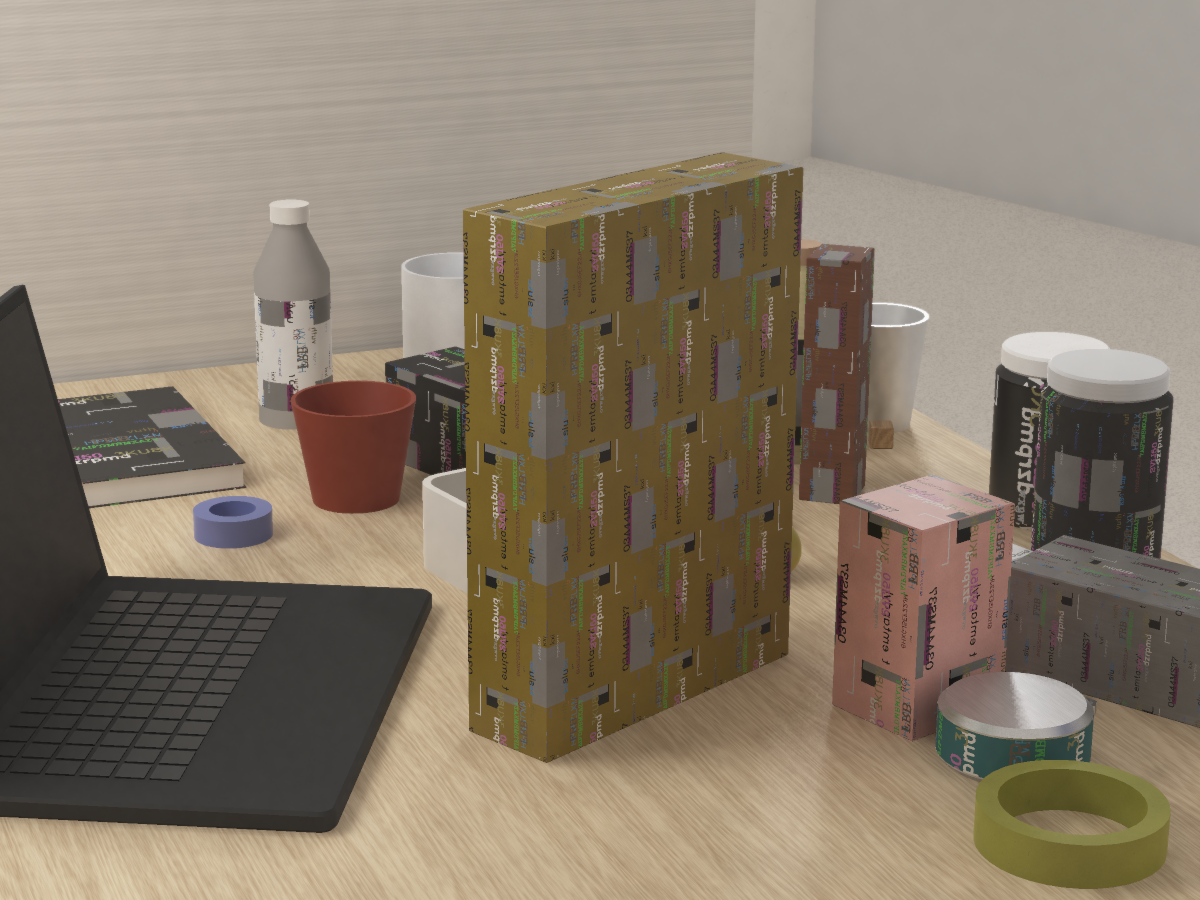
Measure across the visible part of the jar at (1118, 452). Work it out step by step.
Real span ≈ 8.3 cm
Opposite edges: (1037, 447), (1168, 456)
Span in the image = sqrt((1168 - 1037)^2 + (456 - 447)^2) = 131 px
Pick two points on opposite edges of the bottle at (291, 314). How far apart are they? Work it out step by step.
Real span ≈ 5.8 cm
Opposite edges: (255, 316), (330, 313)
Span in the image = sqrt((330 - 255)^2 + (316 - 313)^2) = 75 px
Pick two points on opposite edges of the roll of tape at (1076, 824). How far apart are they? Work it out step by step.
Real span ≈ 9.7 cm
Opposite edges: (974, 816), (1168, 832)
Span in the image = sqrt((1168 - 974)^2 + (832 - 816)^2) = 195 px
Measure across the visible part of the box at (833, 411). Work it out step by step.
Real span ≈ 18.4 cm
Opposite edges: (830, 502), (840, 245)
Span in the image = sqrt((840 - 830)^2 + (502 - 245)^2) = 257 px
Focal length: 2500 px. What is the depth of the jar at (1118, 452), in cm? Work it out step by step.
Depth = focal length * real span / span in the image = 2500 * 8.3 / 131 = 158.4 cm
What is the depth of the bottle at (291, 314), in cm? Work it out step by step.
Depth = focal length * real span / span in the image = 2500 * 5.8 / 75 = 193.3 cm
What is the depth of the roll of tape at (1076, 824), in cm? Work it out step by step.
Depth = focal length * real span / span in the image = 2500 * 9.7 / 195 = 124.4 cm
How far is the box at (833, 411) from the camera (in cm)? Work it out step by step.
Depth = focal length * real span / span in the image = 2500 * 18.4 / 257 = 179.0 cm
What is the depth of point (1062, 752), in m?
1.341
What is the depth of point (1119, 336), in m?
4.701
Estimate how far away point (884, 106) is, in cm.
605.6
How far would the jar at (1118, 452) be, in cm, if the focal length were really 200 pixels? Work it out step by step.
Depth = focal length * real span / span in the image = 200 * 8.3 / 131 = 12.7 cm
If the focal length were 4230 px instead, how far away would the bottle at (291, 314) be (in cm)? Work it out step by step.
Depth = focal length * real span / span in the image = 4230 * 5.8 / 75 = 327.1 cm
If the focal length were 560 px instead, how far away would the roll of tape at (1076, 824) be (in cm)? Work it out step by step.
Depth = focal length * real span / span in the image = 560 * 9.7 / 195 = 27.9 cm
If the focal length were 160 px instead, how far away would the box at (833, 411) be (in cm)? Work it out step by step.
Depth = focal length * real span / span in the image = 160 * 18.4 / 257 = 11.5 cm
